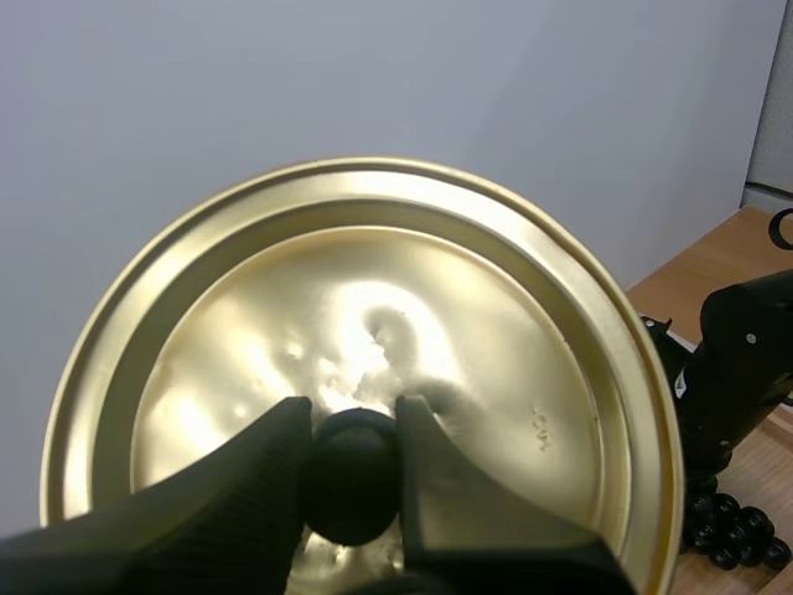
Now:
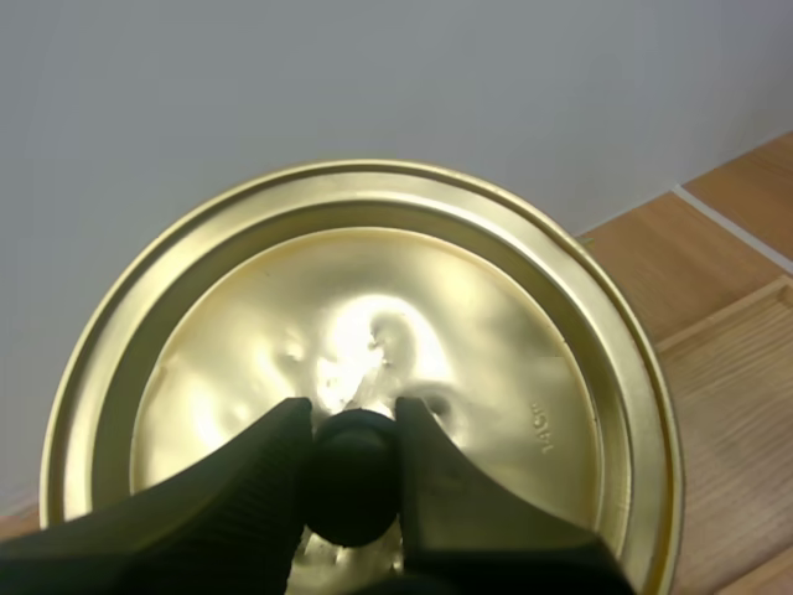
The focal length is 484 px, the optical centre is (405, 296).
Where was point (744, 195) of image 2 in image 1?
[670, 300]
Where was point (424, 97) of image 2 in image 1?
hidden
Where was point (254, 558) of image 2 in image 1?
on the gripper
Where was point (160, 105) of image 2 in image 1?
hidden
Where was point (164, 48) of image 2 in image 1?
hidden
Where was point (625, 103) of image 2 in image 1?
hidden
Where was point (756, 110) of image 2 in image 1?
[663, 234]
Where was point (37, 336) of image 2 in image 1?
hidden
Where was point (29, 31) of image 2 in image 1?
hidden
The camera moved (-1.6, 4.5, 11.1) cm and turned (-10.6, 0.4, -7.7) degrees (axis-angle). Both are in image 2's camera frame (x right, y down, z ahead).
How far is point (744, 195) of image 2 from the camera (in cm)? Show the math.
Same point in image 1: (670, 300)
Lens distortion: small
Without the rotation = (670, 300) rotated by (10.6, -0.4, 7.7) degrees = (671, 246)
Disparity in x = 671 - 744 = -73 px
Pixels from centre = 671 - 405 = 266 px
Depth = (focal length * move right - pixels from centre * move ahead) / disparity = (484 * (-1.6) - 266 * 11.1) / (-73) = (-774.4 - 2952.6) / (-73) = -3727 / (-73) = 51.1 cm
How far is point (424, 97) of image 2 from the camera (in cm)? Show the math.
Same point in image 1: hidden, so can't triangulate
Depth by eye ≈ 32.2 cm
